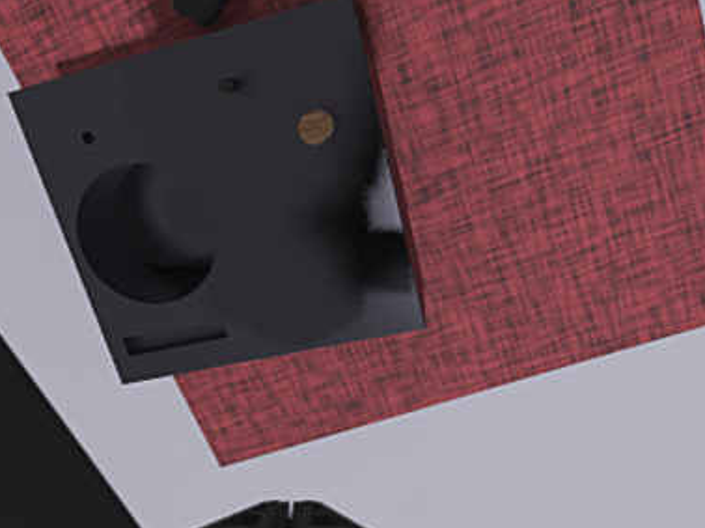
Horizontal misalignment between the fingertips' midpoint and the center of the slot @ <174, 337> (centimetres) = 6.4
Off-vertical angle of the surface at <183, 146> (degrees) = 90
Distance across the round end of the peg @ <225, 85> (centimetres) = 0.5
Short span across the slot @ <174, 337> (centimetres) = 0.8
